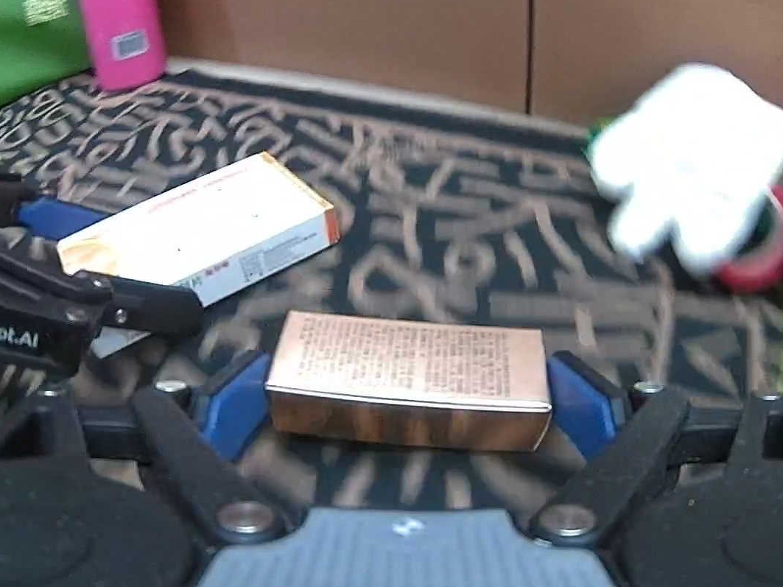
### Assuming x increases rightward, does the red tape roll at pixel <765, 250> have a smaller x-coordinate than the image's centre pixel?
no

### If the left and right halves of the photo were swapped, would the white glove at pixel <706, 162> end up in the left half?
yes

